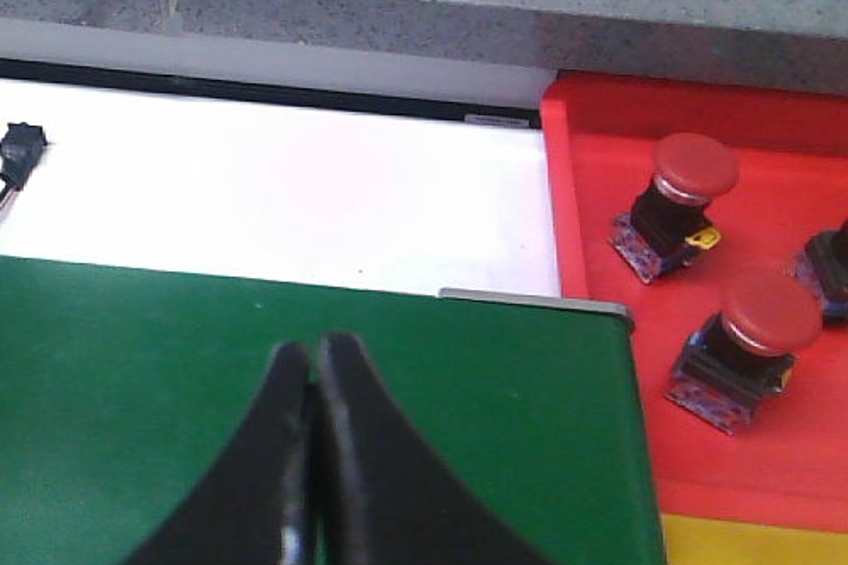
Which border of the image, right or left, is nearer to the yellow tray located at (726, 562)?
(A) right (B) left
(A) right
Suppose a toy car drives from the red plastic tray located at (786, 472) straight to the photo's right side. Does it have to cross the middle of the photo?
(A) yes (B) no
(B) no
